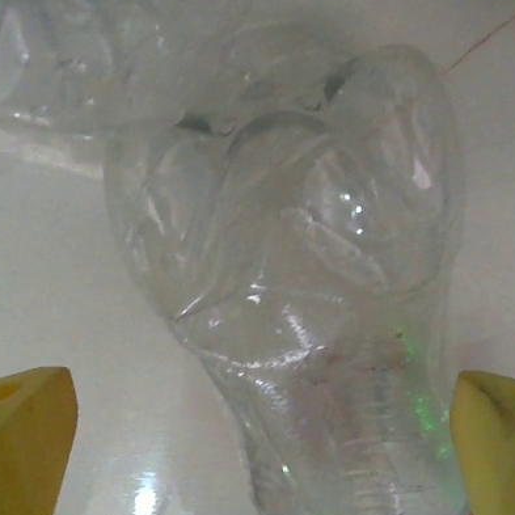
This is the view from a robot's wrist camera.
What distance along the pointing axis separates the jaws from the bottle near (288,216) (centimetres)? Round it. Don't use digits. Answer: Four centimetres
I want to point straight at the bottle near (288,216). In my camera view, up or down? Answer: Up
